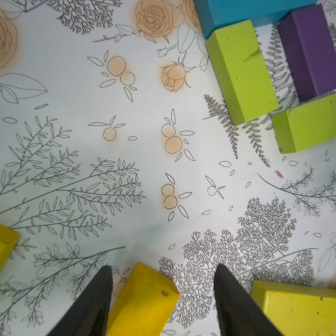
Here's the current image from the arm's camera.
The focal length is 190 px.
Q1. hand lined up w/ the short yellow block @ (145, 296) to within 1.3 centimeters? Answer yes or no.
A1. No.

